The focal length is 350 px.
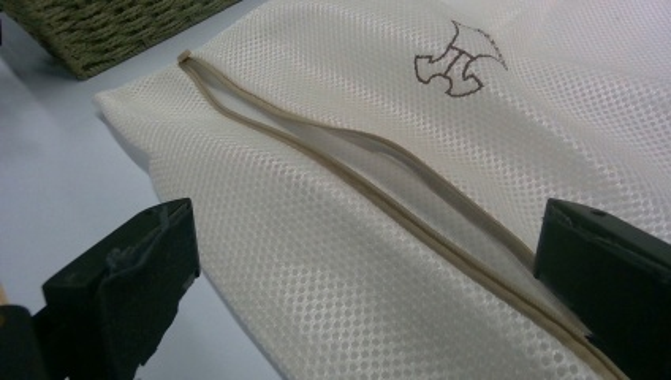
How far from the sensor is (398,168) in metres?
0.182

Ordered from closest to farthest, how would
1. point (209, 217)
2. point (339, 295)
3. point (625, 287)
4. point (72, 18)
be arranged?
point (625, 287), point (339, 295), point (209, 217), point (72, 18)

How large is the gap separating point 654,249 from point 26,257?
26.8 cm

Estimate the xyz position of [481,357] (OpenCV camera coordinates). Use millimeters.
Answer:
(54, 61, 125)

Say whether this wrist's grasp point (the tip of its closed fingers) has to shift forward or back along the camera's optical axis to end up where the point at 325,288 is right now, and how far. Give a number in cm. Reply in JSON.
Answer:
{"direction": "forward", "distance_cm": 3.6}

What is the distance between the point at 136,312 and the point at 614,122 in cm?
26.2

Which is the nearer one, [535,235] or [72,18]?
[535,235]

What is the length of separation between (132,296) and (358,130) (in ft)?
0.497

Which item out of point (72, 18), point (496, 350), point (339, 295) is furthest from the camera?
point (72, 18)

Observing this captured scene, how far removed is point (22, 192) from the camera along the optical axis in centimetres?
22.2

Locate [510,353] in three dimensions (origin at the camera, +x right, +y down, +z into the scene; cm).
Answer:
(6.3, 5.9, 12.3)

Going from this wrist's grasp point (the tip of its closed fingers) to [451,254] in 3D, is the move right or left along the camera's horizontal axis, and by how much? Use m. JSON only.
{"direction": "right", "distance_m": 0.039}

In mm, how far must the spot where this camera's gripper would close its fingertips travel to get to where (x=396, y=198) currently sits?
68

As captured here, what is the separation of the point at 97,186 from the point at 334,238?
167 millimetres

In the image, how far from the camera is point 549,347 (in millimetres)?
119

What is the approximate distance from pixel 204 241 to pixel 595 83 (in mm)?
259

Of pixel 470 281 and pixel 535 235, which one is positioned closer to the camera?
pixel 470 281

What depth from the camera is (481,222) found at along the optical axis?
0.155 metres

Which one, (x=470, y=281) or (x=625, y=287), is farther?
(x=470, y=281)

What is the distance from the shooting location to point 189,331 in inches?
6.34

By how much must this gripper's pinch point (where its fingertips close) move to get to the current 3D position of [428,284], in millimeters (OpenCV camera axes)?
(29, 32, 27)

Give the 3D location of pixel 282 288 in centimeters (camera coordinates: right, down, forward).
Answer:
(-2.3, 4.4, 15.2)

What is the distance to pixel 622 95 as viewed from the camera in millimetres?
215

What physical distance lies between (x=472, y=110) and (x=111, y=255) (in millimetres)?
194

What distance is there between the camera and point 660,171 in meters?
0.184

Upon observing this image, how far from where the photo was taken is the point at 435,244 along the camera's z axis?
0.472ft

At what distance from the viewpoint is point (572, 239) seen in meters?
0.074
